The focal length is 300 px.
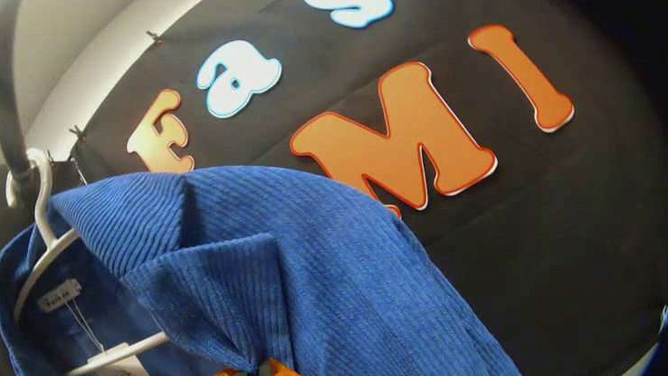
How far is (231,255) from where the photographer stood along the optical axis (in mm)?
123

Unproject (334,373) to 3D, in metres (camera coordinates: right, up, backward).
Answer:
(0.007, -0.107, -0.124)

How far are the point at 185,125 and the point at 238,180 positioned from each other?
0.748m

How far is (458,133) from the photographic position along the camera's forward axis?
59.5 centimetres

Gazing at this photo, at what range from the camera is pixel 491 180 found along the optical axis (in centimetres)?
58.1

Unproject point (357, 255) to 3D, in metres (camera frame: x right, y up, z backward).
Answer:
(0.013, -0.040, -0.152)

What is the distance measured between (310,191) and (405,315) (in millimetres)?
93

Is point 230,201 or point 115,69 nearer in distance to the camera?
point 230,201

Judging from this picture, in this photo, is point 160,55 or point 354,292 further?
point 160,55

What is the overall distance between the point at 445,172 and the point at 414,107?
0.560ft

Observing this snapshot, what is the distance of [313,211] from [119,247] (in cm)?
10.5

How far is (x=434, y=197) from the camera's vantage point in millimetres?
609

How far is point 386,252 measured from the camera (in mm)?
154

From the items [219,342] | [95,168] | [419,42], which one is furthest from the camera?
[95,168]

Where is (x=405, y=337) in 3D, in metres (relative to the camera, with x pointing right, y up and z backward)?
(0.043, -0.084, -0.131)

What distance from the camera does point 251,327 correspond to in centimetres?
11.9

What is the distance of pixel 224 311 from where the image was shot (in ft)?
0.375

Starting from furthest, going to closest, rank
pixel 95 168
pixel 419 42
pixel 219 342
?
pixel 95 168, pixel 419 42, pixel 219 342

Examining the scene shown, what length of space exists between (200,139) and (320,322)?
75.4 centimetres

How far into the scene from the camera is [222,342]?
0.113 metres

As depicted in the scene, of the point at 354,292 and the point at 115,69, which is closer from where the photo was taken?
the point at 354,292

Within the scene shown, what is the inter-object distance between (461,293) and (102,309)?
2.221ft

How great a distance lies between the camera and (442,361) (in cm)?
12.5
